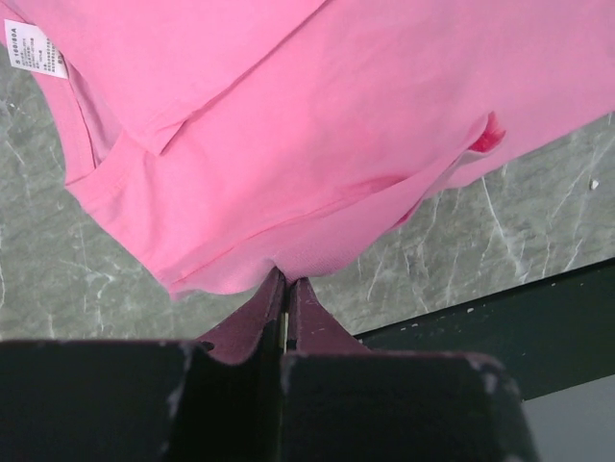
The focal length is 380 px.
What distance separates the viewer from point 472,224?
1.054ft

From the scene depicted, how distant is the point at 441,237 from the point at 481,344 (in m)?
0.114

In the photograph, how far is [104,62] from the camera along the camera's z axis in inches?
10.69

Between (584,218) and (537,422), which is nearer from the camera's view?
(584,218)

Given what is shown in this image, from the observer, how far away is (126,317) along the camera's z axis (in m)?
0.326

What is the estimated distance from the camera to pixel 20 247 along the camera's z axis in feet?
1.001

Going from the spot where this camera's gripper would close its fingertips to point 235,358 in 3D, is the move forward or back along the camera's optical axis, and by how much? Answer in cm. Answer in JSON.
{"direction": "back", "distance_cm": 8.3}

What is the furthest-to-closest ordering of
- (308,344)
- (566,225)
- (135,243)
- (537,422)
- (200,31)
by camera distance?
(537,422)
(566,225)
(135,243)
(200,31)
(308,344)

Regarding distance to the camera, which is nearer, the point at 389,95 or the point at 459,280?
the point at 389,95

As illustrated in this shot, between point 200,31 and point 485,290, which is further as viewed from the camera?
point 485,290

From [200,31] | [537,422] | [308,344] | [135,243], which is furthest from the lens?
[537,422]

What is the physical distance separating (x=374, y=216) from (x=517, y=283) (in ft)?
0.745

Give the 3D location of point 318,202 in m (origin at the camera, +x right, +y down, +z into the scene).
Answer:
(0.010, -0.025, 0.308)

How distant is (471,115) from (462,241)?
104 millimetres

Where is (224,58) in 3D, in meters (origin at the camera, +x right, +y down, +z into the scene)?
(-0.060, -0.129, 0.275)

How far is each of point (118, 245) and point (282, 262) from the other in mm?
222

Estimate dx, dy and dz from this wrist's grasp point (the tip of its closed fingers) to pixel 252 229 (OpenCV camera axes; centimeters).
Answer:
(-3.8, -2.1, 15.9)

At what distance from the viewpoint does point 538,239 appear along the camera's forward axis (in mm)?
328

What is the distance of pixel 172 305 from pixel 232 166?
0.132m

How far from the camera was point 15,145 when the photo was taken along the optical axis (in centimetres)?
28.4

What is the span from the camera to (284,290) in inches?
4.88

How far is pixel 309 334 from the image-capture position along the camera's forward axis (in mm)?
84

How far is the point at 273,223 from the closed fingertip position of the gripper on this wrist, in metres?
0.163

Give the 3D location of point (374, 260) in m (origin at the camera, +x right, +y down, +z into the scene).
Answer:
(0.059, 0.023, 0.325)

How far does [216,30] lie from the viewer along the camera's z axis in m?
0.270

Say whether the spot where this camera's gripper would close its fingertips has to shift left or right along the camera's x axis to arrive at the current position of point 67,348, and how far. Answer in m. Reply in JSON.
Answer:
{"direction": "left", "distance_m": 0.016}

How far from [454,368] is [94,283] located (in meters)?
0.345
